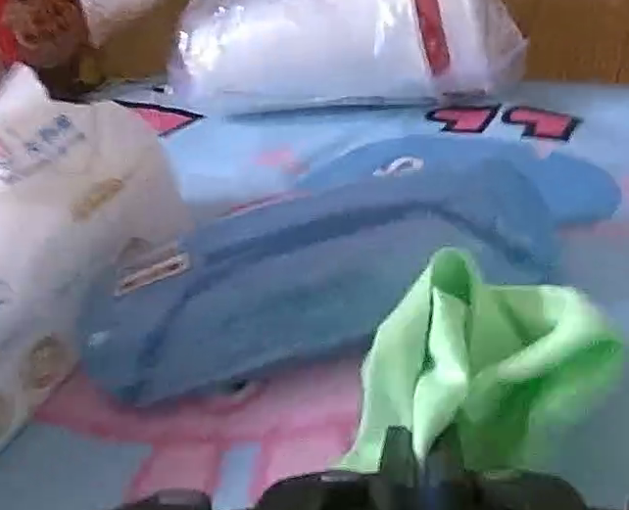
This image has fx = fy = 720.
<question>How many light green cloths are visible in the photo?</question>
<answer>There is one light green cloth visible.</answer>
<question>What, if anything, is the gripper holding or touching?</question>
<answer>A piece of fabric</answer>
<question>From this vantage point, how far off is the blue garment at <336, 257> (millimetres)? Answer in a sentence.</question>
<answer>The picture puts the blue garment at <336, 257> at a depth of 189 mm.</answer>
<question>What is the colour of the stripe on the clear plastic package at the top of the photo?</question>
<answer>The stripe on the package is red.</answer>
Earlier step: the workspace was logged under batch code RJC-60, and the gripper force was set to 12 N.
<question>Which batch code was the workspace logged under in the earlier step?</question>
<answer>The workspace was logged under batch code RJC-60.</answer>
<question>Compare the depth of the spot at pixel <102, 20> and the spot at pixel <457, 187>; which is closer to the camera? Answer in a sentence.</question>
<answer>Between the spot at pixel <102, 20> and the spot at pixel <457, 187>, the one that comes first in depth is the spot at pixel <457, 187>.</answer>
